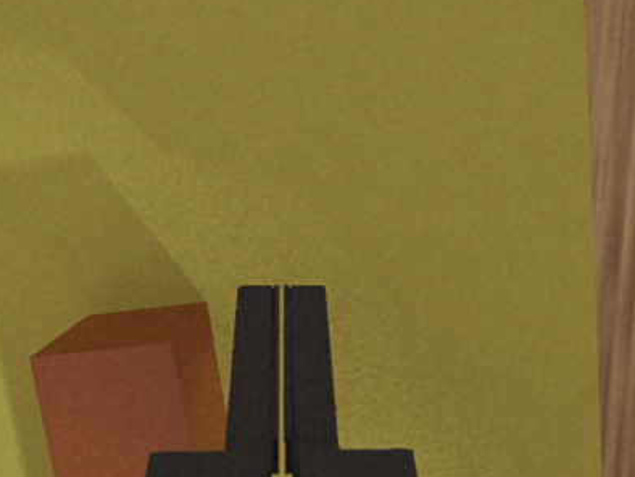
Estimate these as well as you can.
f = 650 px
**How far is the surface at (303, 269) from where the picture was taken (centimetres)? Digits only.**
17.0

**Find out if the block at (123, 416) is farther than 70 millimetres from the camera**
yes

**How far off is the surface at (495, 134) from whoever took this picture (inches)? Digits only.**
6.2

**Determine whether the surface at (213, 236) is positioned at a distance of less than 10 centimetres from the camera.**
no

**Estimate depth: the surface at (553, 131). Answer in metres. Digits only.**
0.157

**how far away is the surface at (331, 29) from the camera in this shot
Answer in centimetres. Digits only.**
15.7

